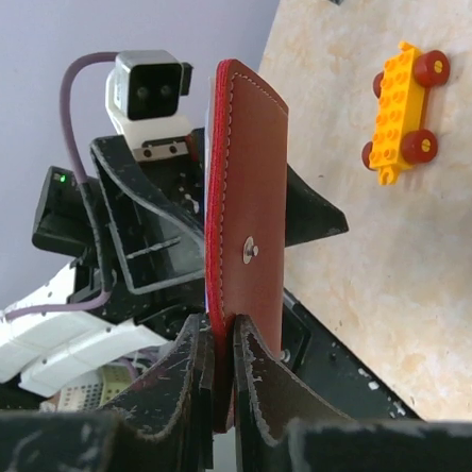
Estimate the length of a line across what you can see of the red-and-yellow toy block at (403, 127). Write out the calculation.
Physical size ≈ 11.1 cm
Opposite edges: (395, 183), (416, 48)
Apparent size = √((416 − 395)² + (183 − 48)²) = 137 px
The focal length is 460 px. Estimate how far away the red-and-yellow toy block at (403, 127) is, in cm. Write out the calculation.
Distance = focal length × physical size ÷ apparent size = 460 × 11.1 ÷ 137 = 37.3 cm
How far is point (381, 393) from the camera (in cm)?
37.6
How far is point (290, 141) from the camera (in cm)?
58.0
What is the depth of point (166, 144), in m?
0.331
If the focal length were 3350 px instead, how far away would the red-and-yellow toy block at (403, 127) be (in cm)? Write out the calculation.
Distance = focal length × physical size ÷ apparent size = 3350 × 11.1 ÷ 137 = 271.4 cm
